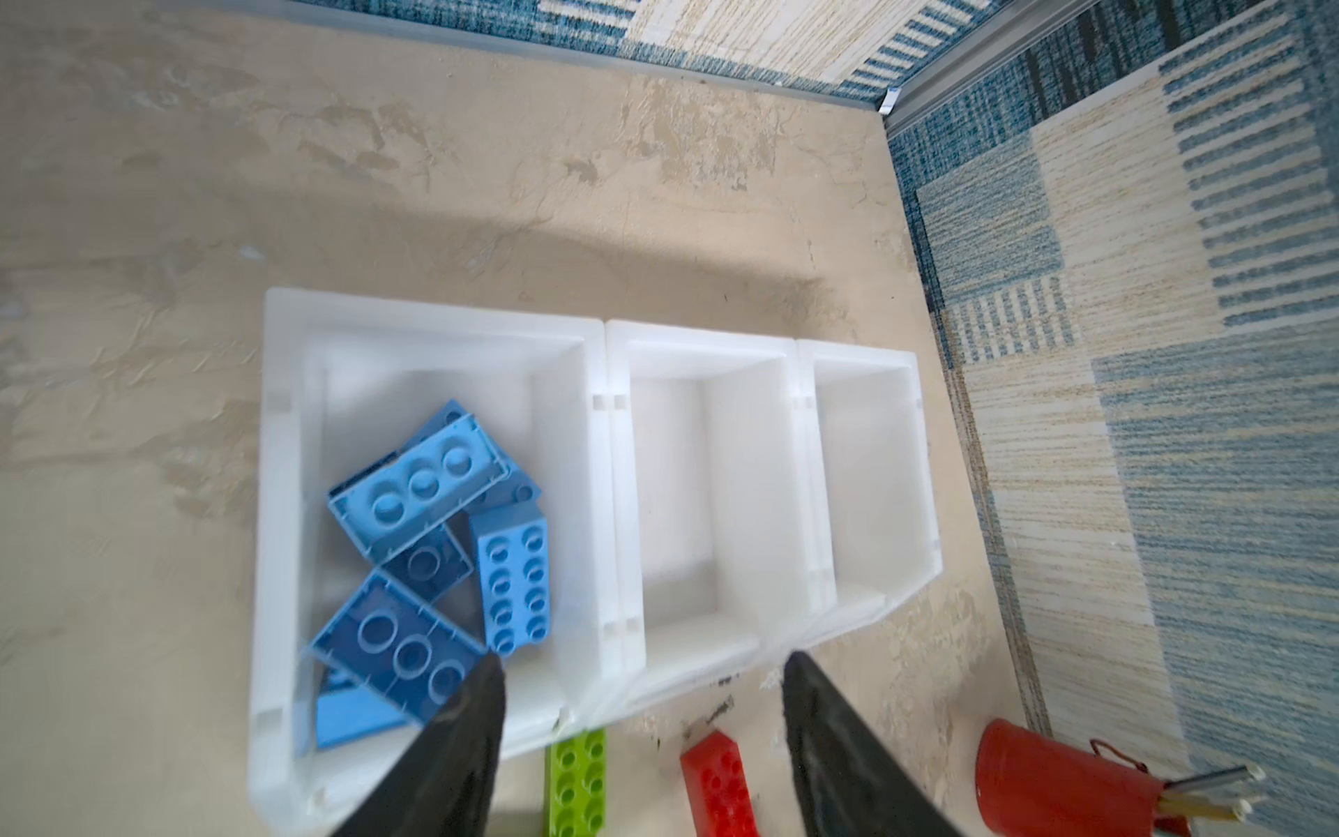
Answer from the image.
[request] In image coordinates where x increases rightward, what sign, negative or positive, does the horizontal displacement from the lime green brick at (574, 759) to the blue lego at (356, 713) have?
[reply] negative
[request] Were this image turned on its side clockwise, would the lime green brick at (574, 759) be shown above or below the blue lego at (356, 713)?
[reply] below
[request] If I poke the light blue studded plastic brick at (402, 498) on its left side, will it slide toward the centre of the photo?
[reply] yes
